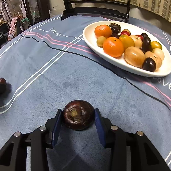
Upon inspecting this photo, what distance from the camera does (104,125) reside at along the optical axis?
8.1 cm

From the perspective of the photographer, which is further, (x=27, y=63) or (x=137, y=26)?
(x=137, y=26)

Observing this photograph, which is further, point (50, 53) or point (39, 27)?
point (39, 27)

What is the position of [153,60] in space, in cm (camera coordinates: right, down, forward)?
(12.8, -4.6, 12.8)

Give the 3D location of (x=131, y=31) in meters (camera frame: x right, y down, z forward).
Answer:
(0.167, -0.193, 0.248)

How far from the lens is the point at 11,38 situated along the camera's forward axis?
125.8cm

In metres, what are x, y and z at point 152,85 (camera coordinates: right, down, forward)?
(0.129, -0.002, 0.139)

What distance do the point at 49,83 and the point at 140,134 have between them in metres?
0.160

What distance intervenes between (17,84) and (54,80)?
0.296 feet

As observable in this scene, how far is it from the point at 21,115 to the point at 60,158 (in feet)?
0.314

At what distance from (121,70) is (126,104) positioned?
0.224 feet

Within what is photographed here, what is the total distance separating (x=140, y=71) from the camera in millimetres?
122

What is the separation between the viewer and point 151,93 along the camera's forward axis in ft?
0.426

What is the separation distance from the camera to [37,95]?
14.4 cm

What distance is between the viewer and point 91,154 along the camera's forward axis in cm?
9.0

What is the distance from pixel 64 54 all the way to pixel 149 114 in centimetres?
21.6

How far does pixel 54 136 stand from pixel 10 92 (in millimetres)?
163

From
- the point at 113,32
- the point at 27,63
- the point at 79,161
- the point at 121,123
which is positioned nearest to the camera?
the point at 79,161

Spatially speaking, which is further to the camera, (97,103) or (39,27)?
(39,27)

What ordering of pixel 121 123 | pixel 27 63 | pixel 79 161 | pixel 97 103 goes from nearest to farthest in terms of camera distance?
1. pixel 79 161
2. pixel 121 123
3. pixel 97 103
4. pixel 27 63

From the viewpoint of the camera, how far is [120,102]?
0.431 feet

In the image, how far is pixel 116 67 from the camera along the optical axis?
0.558 feet

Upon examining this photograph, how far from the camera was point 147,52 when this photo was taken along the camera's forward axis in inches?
5.97
